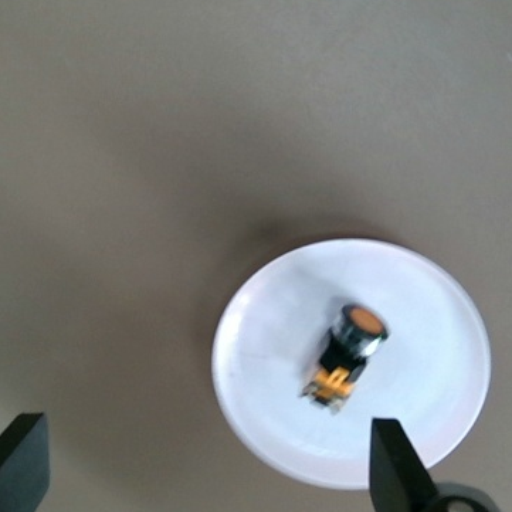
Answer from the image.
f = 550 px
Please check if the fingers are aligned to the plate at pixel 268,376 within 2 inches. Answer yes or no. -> No.
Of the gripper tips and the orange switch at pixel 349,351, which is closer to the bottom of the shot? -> The gripper tips are nearer the bottom of the shot than the orange switch at pixel 349,351.
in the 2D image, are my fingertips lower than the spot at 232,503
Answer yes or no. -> No.
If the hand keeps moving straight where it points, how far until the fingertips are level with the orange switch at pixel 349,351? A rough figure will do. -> Estimated 7 inches.
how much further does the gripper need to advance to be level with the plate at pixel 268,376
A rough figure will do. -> 9 inches.
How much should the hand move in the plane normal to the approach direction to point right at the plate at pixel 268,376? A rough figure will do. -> Move the gripper 1 inch to the right and 3 inches down.
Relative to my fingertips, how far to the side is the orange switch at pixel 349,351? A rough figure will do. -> 3 inches to the right, more or less.
